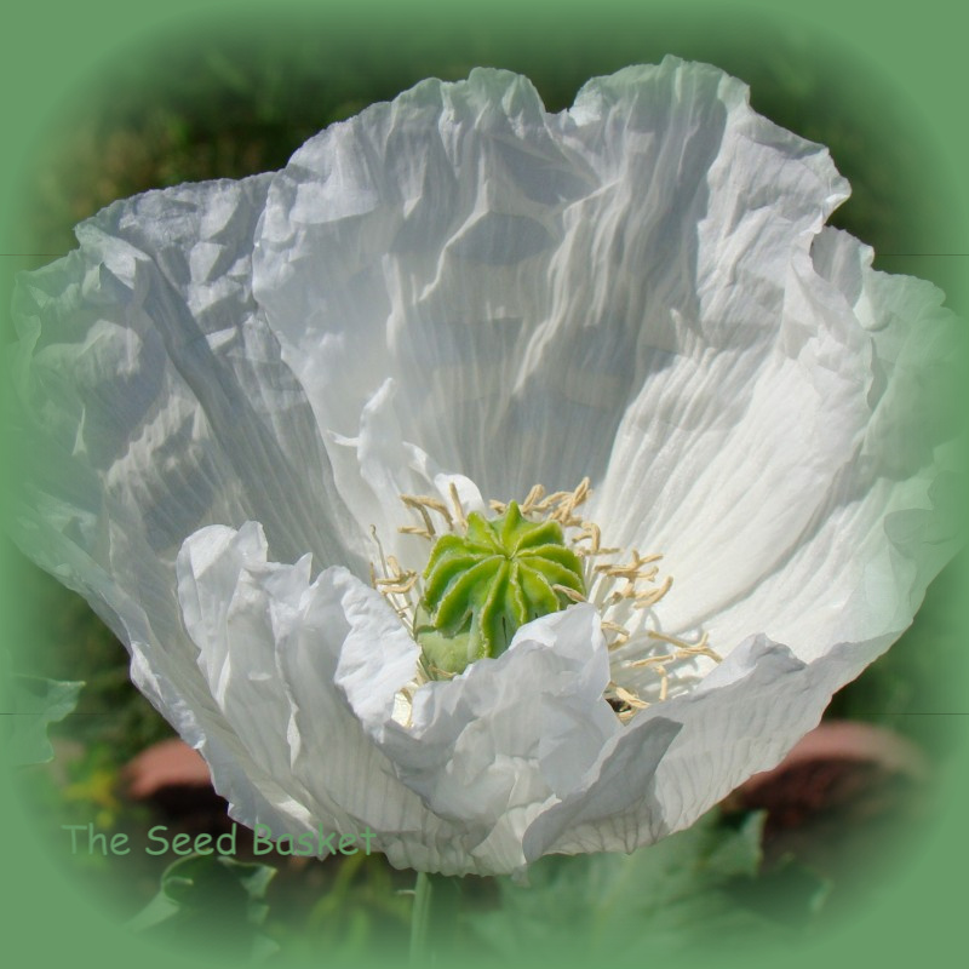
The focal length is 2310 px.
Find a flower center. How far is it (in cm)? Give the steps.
Position in the image: (533, 588)
Endpoints: (378, 549), (720, 658)
Apparent size = √((720 − 378)² + (658 − 549)²) = 359 px
Physical size ≈ 3.7 cm
Distance from the camera = focal length × physical size ÷ apparent size = 2310 × 3.7 ÷ 359 = 23.8 cm
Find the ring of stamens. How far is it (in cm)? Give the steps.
Position in the image: (603, 590)
Endpoints: (373, 529), (720, 658)
Apparent size = √((720 − 373)² + (658 − 529)²) = 370 px
Physical size ≈ 3.9 cm
Distance from the camera = focal length × physical size ÷ apparent size = 2310 × 3.9 ÷ 370 = 24.3 cm
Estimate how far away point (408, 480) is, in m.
0.249
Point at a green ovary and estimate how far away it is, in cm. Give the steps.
Position in the image: (492, 586)
Endpoints: (422, 647), (561, 528)
Apparent size = √((561 − 422)² + (647 − 528)²) = 183 px
Physical size ≈ 1.8 cm
Distance from the camera = focal length × physical size ÷ apparent size = 2310 × 1.8 ÷ 183 = 22.7 cm
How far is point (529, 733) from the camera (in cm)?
20.6
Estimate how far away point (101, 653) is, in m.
0.325
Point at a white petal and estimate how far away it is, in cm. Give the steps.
Position in the image: (525, 257)
Endpoints: (277, 330), (830, 165)
Apparent size = √((830 − 277)² + (330 − 165)²) = 577 px
Physical size ≈ 6.1 cm
Distance from the camera = focal length × physical size ÷ apparent size = 2310 × 6.1 ÷ 577 = 24.4 cm
